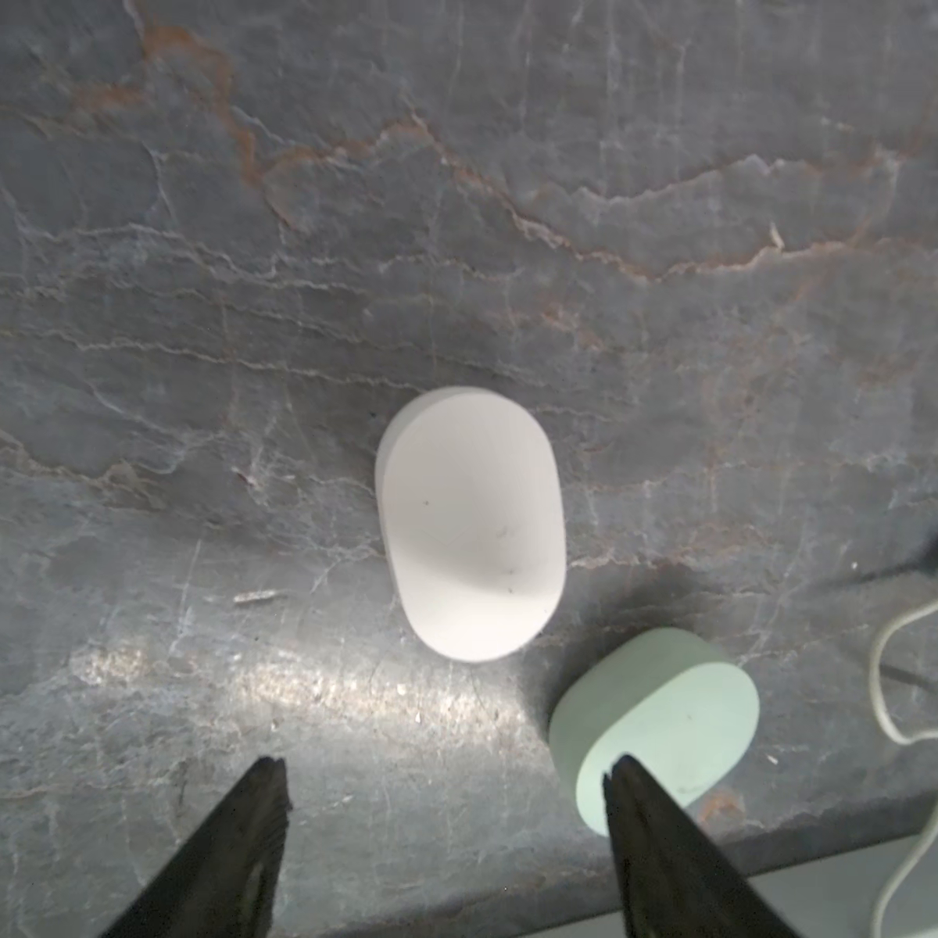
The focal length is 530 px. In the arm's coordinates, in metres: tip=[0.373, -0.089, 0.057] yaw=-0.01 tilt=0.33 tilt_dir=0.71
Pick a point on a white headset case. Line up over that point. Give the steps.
White headset case: pixel (468, 524)
Where the gripper would land: (396, 625)
Gap right in the image: about 0.014 m
Gap up in the image: about 0.033 m
Image right, in the arm's axes = (cos(yaw), sin(yaw)) = (cos(-0.01), sin(-0.01)) = (1.000, -0.010)
Image up, in the arm's axes = (-sin(yaw), cos(yaw)) = (0.010, 1.000)
Move = gap right * image right + gap up * image up = 0.014 * (1.000, -0.010) + 0.033 * (0.010, 1.000) = (0.014, 0.033) m
Goal = tip + move = (0.373, -0.089) + (0.014, 0.033) = (0.387, -0.056) m
Length of the move = sqrt(0.014^2 + 0.033^2) = 0.036 m
Lined up to begin with (within 0.02 m)? 0.036 >= 0.02, so no
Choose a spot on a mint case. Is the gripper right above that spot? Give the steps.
Mint case: pixel (654, 716)
Where the gripper would land: (396, 625)
Gap right in the image: about 0.064 m
Gap up in the image: about -0.020 m
Image right, in the arm's axes = (cos(yaw), sin(yaw)) = (cos(-0.01), sin(-0.01)) = (1.000, -0.010)
Image up, in the arm's axes = (-sin(yaw), cos(yaw)) = (0.010, 1.000)
Move = gap right * image right + gap up * image up = 0.064 * (1.000, -0.010) + (-0.020) * (0.010, 1.000) = (0.064, -0.021) m
Goal = tip + move = (0.373, -0.089) + (0.064, -0.021) = (0.437, -0.110) m
Length of the move = sqrt(0.064^2 + (-0.021)^2) = 0.067 m
Lined up (within 0.02 m)? 0.067 >= 0.02, so no
